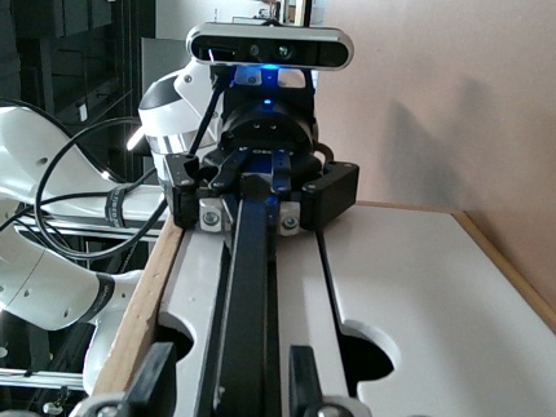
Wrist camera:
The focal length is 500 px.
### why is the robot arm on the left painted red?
The arm on the left is white, not red.

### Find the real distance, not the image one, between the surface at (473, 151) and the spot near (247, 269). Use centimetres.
Straight line: 23.0 centimetres.

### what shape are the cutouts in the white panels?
rounded, with curved edges

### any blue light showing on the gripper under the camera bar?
yes, it's lit blue

